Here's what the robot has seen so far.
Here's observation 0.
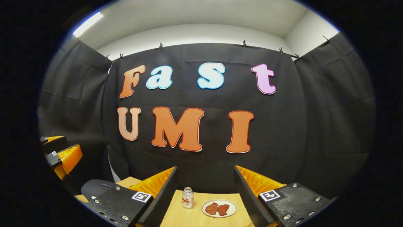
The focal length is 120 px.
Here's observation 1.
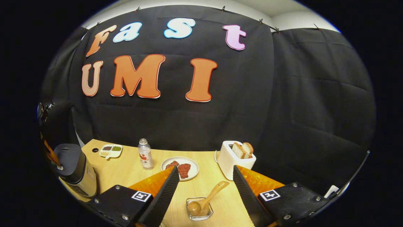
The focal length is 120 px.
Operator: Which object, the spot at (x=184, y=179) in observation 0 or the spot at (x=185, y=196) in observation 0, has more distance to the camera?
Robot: spot at (x=184, y=179) in observation 0
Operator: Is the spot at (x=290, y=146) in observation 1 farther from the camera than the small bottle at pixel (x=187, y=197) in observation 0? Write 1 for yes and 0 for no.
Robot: 1
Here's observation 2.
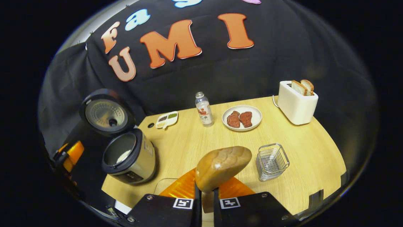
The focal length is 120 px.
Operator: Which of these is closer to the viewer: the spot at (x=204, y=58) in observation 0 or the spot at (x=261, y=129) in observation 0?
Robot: spot at (x=261, y=129) in observation 0
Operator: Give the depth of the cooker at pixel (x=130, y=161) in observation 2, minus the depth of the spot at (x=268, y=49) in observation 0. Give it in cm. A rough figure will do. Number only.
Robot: -50
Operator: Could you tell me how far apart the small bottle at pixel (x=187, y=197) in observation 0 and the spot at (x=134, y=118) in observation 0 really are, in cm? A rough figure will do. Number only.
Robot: 71
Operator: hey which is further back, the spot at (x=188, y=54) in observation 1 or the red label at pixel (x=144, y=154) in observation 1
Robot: spot at (x=188, y=54) in observation 1
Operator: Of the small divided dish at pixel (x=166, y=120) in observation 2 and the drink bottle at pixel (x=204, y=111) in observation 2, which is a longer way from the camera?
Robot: small divided dish
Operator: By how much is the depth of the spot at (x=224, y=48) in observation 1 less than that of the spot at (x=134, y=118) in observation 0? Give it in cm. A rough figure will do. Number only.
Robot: 13
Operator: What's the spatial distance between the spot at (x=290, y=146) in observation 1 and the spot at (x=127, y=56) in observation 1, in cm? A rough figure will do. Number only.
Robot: 124
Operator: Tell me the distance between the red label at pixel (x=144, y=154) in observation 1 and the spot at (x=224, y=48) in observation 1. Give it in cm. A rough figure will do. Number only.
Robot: 84
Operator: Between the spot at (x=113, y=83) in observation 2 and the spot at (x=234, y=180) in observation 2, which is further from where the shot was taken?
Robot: spot at (x=113, y=83) in observation 2
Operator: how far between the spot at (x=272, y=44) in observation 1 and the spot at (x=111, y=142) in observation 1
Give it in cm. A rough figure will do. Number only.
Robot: 161
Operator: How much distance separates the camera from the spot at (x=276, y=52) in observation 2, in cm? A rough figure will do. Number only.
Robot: 50
